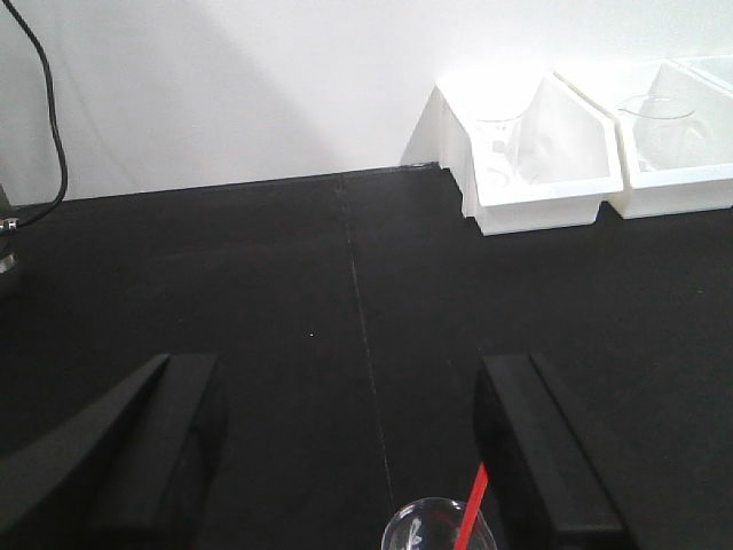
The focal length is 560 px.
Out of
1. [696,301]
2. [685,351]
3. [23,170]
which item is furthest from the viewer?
[23,170]

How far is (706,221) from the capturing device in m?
0.639

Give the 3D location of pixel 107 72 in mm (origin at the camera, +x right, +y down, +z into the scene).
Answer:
(-309, -221, 711)

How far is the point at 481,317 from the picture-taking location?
535 millimetres

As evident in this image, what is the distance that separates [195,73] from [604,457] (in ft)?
2.393

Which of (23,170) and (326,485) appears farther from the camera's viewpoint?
(23,170)

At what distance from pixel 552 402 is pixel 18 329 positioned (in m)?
0.611

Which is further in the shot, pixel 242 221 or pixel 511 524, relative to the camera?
pixel 242 221

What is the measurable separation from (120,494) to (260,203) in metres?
0.694

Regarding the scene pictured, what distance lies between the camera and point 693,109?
697 mm

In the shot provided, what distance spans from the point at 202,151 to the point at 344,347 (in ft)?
1.314

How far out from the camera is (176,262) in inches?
25.73

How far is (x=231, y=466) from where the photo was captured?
42.3 cm

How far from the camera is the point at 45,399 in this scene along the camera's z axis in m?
0.494

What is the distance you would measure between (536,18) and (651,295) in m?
0.388

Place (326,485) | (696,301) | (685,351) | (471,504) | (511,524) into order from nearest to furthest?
(511,524) < (471,504) < (326,485) < (685,351) < (696,301)

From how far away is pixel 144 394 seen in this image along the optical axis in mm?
98

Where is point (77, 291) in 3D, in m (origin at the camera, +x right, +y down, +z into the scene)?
(-0.304, 0.046, 0.623)

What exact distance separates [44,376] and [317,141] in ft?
1.462

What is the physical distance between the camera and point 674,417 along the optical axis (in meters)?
0.428

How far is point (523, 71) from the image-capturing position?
76.5 centimetres

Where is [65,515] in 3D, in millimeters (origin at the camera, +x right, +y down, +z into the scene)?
(-35, 32, 69)
